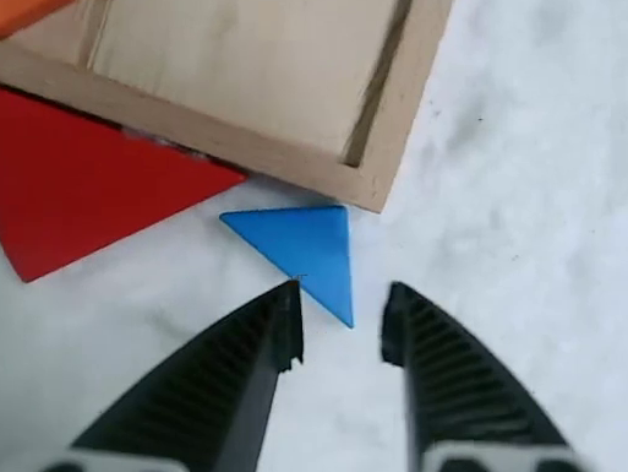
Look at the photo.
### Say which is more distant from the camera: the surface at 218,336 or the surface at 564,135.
the surface at 564,135

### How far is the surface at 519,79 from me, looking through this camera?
around 0.147 m

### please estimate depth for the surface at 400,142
around 0.145 m

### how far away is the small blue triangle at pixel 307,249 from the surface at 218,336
around 0.050 m

